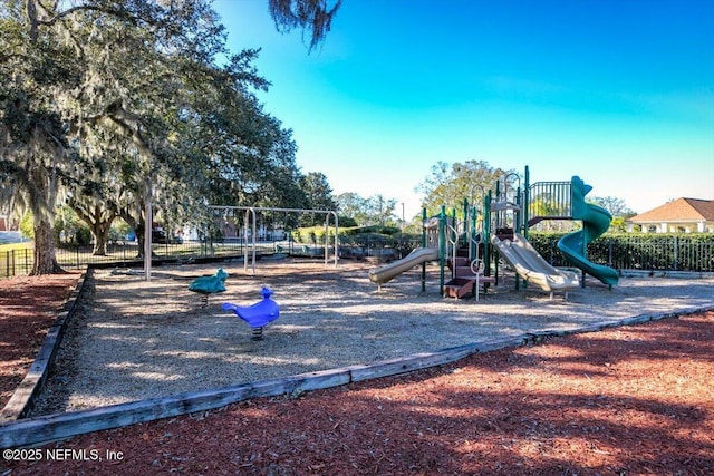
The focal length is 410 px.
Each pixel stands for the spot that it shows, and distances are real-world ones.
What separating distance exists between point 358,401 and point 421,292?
632 centimetres

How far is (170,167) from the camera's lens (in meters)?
10.5

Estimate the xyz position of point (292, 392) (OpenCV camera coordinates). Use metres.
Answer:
(-0.51, 1.23, 3.29)

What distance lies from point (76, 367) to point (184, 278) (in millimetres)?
8173

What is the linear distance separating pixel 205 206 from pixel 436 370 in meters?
11.5

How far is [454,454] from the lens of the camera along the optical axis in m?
2.40

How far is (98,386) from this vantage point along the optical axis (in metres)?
3.54

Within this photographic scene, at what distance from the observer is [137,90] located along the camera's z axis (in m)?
10.8

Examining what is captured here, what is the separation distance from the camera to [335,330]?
5637 millimetres

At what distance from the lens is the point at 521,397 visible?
3244mm

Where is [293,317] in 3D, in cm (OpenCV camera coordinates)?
(-100, 126, 657)

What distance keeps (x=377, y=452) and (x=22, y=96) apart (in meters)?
8.87

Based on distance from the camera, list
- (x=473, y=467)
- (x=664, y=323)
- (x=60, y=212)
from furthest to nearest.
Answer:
1. (x=60, y=212)
2. (x=664, y=323)
3. (x=473, y=467)

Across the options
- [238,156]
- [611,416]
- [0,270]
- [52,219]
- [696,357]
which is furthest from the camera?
[238,156]

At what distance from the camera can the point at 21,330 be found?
545 cm

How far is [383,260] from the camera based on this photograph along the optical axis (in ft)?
60.0

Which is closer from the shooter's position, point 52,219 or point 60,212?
point 52,219

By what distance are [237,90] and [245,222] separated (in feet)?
14.9

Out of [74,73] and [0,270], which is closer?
[74,73]

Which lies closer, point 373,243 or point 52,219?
point 52,219

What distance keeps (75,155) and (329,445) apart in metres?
8.31

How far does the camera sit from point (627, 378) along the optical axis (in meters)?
3.69

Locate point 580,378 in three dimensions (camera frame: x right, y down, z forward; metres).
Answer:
(1.99, 1.25, 3.69)
